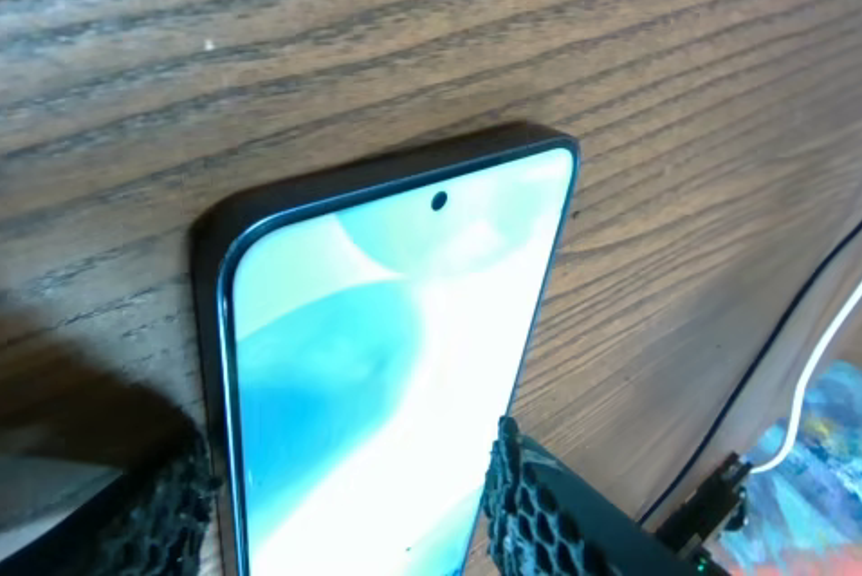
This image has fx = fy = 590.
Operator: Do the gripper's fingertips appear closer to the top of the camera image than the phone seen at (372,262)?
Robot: Nope
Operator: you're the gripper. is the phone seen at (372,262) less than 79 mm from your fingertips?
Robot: Yep
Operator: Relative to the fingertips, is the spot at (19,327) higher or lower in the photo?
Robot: Higher
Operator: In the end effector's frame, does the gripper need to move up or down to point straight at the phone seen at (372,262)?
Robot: Up
